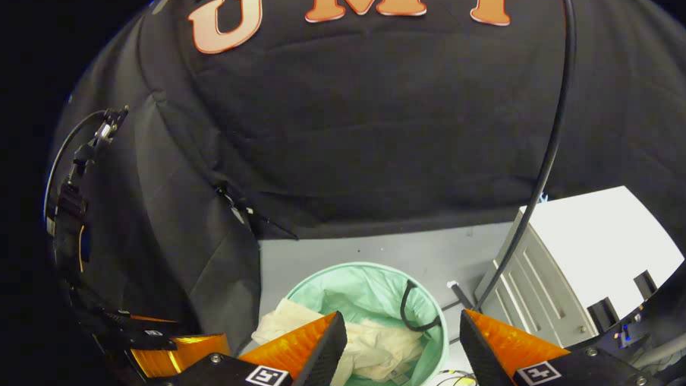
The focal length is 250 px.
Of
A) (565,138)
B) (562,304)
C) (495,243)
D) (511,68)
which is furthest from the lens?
(495,243)

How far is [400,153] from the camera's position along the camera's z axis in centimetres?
85.5

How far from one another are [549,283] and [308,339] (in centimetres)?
55.0

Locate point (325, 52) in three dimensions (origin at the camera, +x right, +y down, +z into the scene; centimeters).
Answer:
(-8.0, -47.9, 61.5)

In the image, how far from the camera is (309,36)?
22.75 inches

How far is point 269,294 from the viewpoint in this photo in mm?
1127

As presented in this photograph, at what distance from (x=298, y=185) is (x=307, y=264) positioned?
484mm

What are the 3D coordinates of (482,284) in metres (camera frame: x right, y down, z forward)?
(0.508, 0.392, 0.732)

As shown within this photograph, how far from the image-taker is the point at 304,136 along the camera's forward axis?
2.731ft

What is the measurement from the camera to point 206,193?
1080 millimetres

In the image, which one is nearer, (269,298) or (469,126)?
(469,126)

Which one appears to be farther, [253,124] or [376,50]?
[253,124]

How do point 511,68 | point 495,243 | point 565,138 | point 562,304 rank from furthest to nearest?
point 495,243
point 565,138
point 511,68
point 562,304

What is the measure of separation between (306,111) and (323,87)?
10.7 cm

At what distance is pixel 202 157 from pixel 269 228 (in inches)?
22.68

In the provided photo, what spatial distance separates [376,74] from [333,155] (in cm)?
36.1

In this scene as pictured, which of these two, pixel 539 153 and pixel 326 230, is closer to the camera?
pixel 539 153

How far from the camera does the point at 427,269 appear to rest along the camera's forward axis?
0.987 metres

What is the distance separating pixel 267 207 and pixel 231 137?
42.2 centimetres

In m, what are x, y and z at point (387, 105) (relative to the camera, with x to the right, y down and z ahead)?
(0.131, -0.326, 0.731)

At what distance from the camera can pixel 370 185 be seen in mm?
970

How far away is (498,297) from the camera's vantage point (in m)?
0.598

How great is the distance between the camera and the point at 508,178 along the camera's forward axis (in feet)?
2.872
